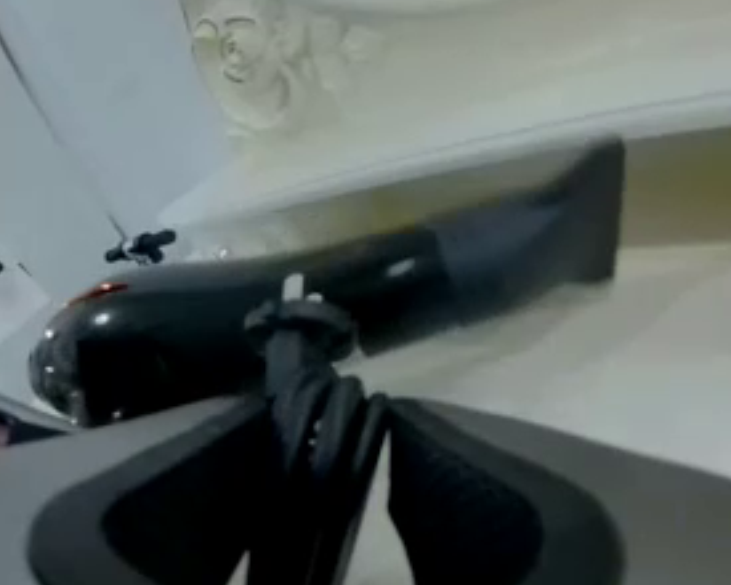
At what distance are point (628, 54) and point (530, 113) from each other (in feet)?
0.267

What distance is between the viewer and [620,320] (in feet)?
0.583

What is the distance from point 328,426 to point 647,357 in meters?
0.139

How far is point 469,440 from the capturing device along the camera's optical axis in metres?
0.088

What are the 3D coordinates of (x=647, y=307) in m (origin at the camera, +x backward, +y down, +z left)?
(-0.174, 0.012, -0.132)

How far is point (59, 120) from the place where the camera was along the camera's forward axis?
72.3 centimetres

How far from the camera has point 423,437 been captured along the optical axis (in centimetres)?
9.5

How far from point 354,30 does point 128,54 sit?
410 millimetres

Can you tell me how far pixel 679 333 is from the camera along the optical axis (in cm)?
15.7

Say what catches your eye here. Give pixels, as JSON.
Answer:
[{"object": "bundled black cord", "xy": [293, 522]}]

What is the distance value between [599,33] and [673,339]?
173 millimetres

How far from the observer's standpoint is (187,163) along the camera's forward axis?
1.831 feet

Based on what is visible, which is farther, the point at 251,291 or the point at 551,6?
the point at 551,6

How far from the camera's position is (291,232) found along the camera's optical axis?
30.2cm

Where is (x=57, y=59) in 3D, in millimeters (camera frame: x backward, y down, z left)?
(-557, -421, 600)

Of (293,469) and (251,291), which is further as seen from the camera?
(251,291)

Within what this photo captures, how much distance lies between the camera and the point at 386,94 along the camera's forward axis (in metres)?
0.287

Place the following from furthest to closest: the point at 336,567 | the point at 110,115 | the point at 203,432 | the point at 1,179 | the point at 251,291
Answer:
the point at 1,179 → the point at 110,115 → the point at 251,291 → the point at 336,567 → the point at 203,432
